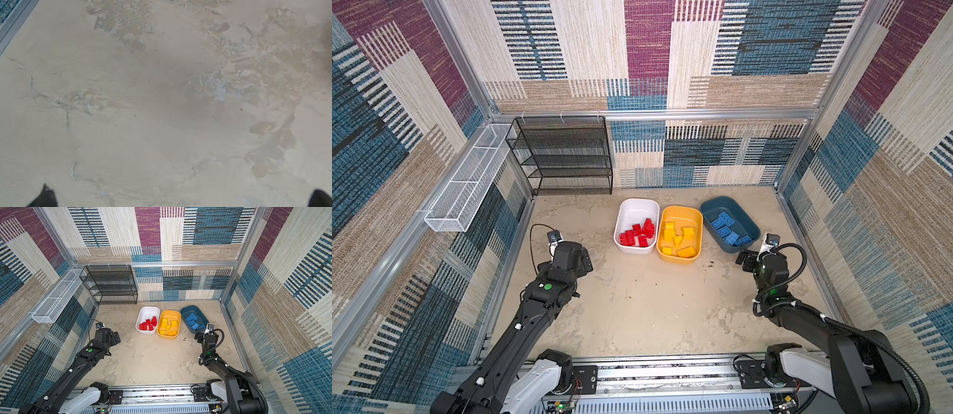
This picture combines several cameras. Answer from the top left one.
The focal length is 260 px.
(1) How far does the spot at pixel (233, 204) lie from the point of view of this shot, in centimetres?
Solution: Roughly 25.5 cm
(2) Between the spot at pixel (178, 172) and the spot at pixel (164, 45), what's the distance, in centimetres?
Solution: Roughly 13.3 cm
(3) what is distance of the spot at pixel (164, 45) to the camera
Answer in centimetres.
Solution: Roughly 30.2 cm
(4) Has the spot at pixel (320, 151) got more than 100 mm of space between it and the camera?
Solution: Yes
